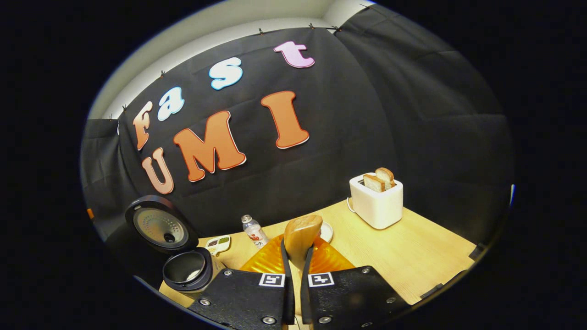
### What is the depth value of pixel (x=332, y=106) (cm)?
65.9

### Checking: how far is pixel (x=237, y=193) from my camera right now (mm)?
693

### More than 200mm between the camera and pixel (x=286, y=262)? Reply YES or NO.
NO.

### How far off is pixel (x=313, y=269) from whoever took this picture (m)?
0.075

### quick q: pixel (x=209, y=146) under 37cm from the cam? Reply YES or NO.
NO.

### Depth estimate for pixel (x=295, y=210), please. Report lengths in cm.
74.7

